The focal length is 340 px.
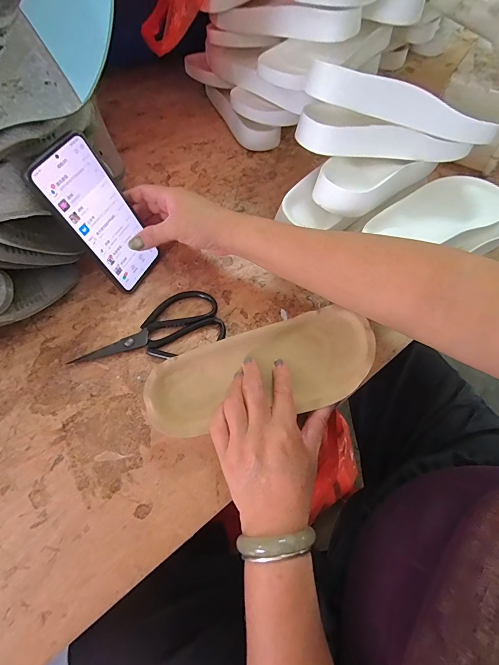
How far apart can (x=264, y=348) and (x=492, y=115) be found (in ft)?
1.57

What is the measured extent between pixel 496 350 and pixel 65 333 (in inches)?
16.96

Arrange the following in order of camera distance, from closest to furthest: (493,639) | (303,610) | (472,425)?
(493,639) < (303,610) < (472,425)

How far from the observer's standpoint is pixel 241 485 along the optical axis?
0.30 m

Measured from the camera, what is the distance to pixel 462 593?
20.3 cm

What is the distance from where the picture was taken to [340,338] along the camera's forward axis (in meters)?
0.38

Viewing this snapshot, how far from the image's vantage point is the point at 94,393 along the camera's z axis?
37.0 centimetres

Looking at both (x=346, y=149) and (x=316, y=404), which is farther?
(x=346, y=149)

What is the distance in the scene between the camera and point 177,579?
42.5 centimetres

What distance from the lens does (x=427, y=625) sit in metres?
0.20

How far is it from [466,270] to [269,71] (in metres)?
0.37

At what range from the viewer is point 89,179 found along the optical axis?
354 millimetres

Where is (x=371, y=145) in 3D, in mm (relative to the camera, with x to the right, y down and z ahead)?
(149, -228, 420)

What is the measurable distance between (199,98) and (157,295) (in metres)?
0.42

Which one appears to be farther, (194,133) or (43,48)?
(194,133)

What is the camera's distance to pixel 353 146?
41.9 cm

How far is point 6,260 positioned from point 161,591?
0.41 meters

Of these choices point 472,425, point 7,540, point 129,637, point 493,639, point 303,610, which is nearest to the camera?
point 493,639

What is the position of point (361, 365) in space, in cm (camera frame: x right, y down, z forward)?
(11.9, 3.5, 36.6)

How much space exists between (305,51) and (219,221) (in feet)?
1.04

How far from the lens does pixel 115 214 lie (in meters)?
0.39

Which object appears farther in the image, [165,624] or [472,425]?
[472,425]

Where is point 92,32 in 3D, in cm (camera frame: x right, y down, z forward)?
(-13.2, -25.2, 29.0)
